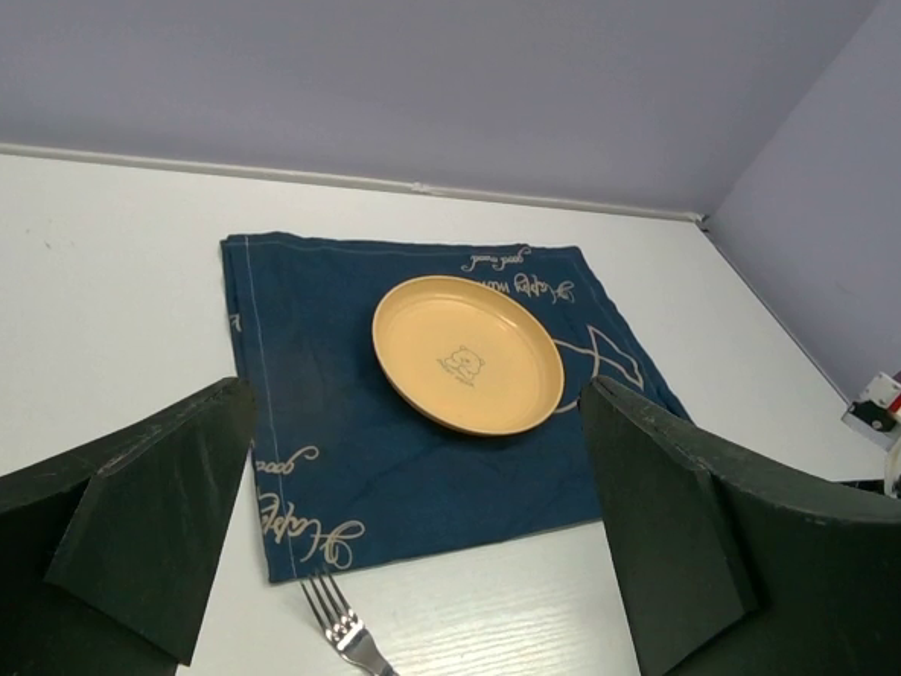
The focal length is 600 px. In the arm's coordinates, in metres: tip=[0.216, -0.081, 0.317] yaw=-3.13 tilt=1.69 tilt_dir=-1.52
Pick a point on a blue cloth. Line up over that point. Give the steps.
Blue cloth: at (366, 484)
Spot straight below the gripper: below the image
Gap right in the image ≈ 0.042 m
Gap up in the image ≈ 0.154 m
Image right, in the arm's axes = (cos(yaw), sin(yaw)) = (cos(-3.13), sin(-3.13)) = (-1.000, -0.012)
Image up, in the arm's axes = (-sin(yaw), cos(yaw)) = (0.012, -1.000)
Move = gap right · image right + gap up · image up = 0.042 · (-1.000, -0.012) + 0.154 · (0.012, -1.000) = (-0.040, -0.155) m
Goal = tip + move = (0.216, -0.081) + (-0.040, -0.155) = (0.176, -0.236) m
Distance to move = √((-0.040)² + (-0.155)²) = 0.160 m
Already lined up (within 0.02 m)? 0.160 ≥ 0.02, so no
